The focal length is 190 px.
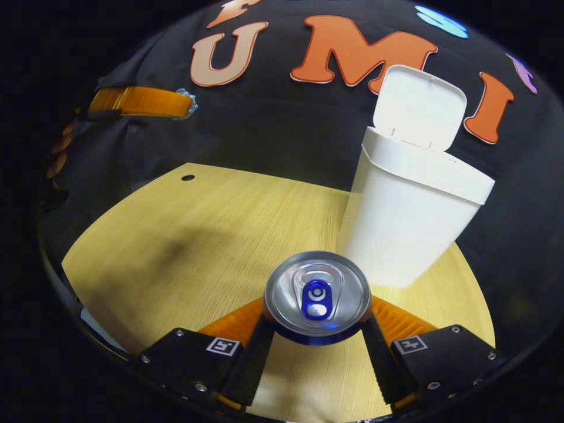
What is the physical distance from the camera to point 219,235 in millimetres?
405

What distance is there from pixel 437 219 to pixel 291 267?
0.22 metres

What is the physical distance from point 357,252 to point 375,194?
0.384 ft

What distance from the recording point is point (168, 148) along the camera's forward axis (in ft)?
2.11

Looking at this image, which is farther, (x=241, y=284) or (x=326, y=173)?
(x=326, y=173)

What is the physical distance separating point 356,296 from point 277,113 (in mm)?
550

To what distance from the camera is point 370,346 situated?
0.07 m

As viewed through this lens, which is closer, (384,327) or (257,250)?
(384,327)

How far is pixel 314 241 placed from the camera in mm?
412

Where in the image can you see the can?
(318,296)

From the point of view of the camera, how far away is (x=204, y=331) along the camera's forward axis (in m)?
0.08

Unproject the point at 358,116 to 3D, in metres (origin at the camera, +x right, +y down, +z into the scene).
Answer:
(0.191, -0.291, 0.413)

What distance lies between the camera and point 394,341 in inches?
2.20

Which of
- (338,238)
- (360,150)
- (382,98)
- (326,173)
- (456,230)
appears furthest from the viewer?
(326,173)

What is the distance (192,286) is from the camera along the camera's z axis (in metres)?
0.29

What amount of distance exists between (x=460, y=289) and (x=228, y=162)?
34.87 inches

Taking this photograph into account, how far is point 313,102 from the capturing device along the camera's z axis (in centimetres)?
42.4

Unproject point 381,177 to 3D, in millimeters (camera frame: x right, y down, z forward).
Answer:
(118, -48, 201)
